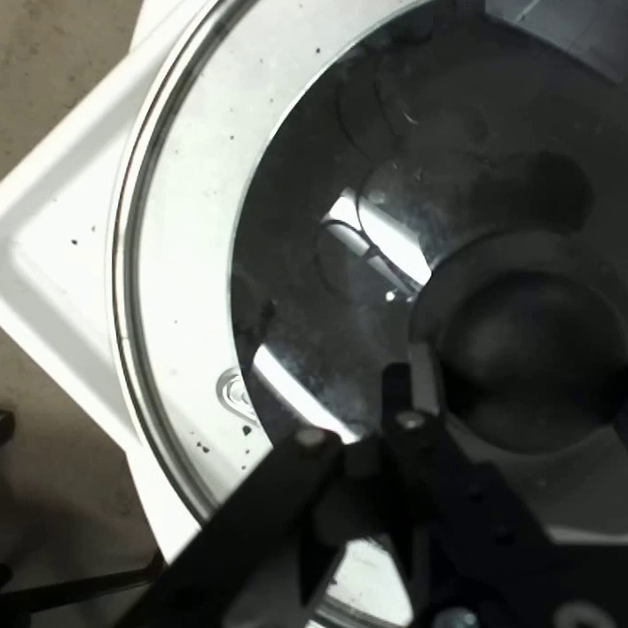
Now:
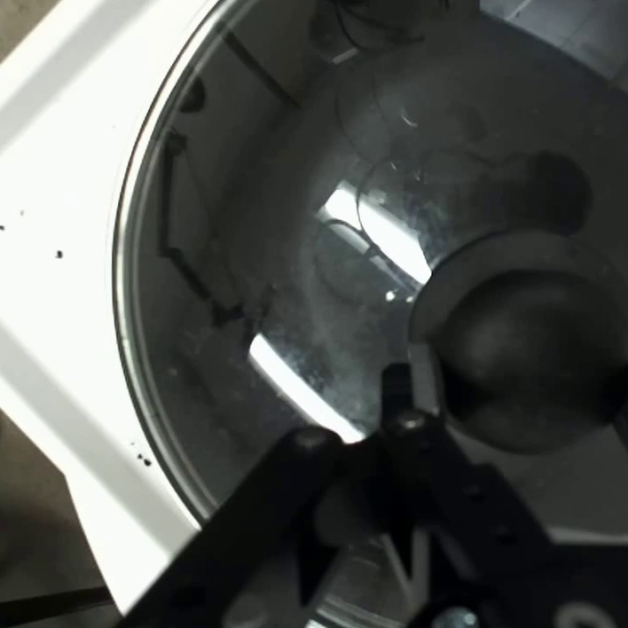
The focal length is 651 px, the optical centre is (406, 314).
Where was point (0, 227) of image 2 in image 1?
[73, 241]
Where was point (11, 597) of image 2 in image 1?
[30, 585]
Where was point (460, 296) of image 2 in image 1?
moved
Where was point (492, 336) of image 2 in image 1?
moved
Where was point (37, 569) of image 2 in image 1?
[54, 557]
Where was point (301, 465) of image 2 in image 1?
on the gripper
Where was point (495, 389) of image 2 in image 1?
moved
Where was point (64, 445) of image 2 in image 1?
[133, 435]
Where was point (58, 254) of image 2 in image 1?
hidden
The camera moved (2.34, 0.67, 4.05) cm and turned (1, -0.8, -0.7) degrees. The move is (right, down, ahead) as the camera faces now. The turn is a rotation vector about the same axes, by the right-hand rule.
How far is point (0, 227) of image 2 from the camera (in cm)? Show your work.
Match in image 1: (73, 241)
Lens distortion: small
Without the rotation = (73, 241) rotated by (-1, 0.8, 0.7) degrees = (86, 249)
Shift in x = 86 - 0 = 86 px
Pixels from centre = 86 - 406 = -320 px
Depth = (focal length * move right - pixels from centre * move ahead) / shift = (651 * 2.34 - (-320) * 4.05) / 86 = (1523.34 - (-1296)) / 86 = 2819.34 / 86 = 32.8 cm
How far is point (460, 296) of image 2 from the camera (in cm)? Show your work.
Match in image 1: it moved, so can't triangulate
Depth: about 16.1 cm
